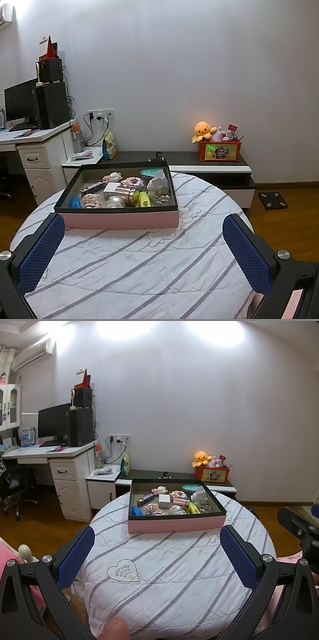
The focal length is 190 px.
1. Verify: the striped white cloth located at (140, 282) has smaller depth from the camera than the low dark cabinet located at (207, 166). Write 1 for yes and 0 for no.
1
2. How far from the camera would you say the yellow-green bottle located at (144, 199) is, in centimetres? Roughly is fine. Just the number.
47
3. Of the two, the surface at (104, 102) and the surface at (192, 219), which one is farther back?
surface at (104, 102)
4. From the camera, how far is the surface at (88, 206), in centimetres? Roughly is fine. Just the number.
41
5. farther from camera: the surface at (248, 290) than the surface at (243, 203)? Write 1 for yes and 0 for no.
0
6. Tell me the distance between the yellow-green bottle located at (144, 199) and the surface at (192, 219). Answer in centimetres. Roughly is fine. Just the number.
13
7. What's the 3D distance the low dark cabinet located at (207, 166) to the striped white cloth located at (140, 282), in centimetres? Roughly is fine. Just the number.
117
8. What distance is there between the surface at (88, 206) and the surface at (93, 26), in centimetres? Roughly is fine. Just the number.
159
